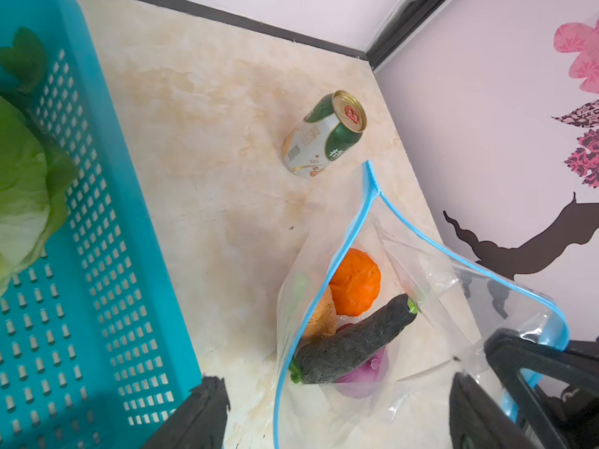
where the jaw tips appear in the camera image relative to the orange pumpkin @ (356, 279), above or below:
below
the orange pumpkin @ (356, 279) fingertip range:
0.271 metres
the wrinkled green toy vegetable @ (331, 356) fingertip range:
0.214 metres
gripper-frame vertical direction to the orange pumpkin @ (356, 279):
down
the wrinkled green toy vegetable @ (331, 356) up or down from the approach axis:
down
